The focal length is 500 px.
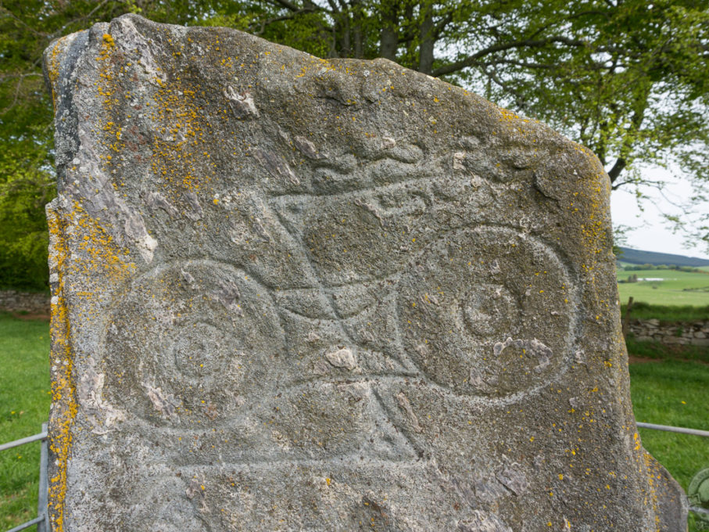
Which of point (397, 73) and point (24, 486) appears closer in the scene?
point (397, 73)

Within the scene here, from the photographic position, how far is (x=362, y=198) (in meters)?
2.29

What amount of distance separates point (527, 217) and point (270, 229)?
1.19 m

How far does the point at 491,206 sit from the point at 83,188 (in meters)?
1.83

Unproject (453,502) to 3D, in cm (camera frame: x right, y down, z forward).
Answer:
(45, 107, 225)

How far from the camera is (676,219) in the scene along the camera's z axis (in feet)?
31.0

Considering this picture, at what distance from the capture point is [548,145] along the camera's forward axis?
2.31m

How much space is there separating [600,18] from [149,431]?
31.2 feet

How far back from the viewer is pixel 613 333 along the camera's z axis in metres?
2.31

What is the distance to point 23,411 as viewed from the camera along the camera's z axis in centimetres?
561

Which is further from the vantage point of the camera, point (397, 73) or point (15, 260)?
point (15, 260)

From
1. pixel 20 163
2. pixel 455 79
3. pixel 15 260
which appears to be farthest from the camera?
pixel 15 260

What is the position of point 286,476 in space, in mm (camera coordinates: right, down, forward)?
(-312, 961, 2263)

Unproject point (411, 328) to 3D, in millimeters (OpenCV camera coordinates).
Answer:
(267, 291, 2329)

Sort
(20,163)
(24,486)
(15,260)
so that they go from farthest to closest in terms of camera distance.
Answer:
(15,260)
(20,163)
(24,486)

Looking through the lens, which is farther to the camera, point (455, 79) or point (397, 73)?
point (455, 79)

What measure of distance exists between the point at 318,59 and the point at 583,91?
21.5 ft

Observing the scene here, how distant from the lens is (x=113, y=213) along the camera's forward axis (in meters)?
2.18

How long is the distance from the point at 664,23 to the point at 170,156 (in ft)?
27.9

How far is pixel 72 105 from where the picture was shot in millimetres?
2125

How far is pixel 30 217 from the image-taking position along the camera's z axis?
1113 centimetres

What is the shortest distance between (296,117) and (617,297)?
170cm

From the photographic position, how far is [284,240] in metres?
2.29
